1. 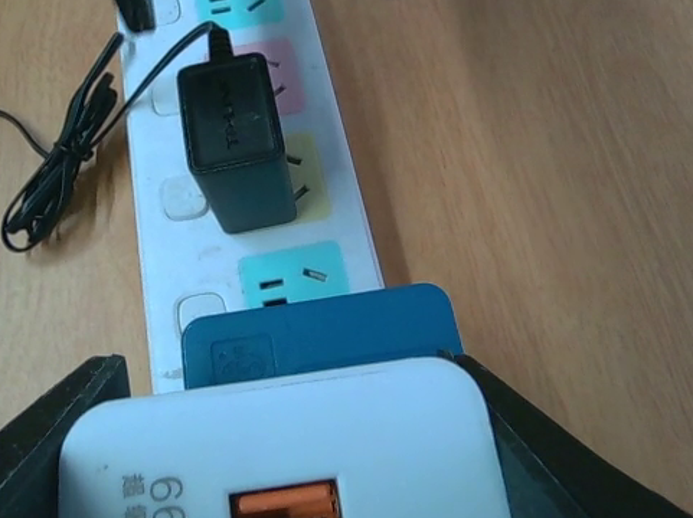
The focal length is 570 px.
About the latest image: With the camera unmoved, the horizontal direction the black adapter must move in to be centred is right.
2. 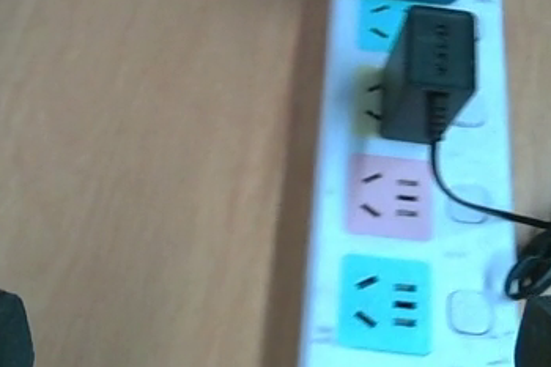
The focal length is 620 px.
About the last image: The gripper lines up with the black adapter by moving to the right.
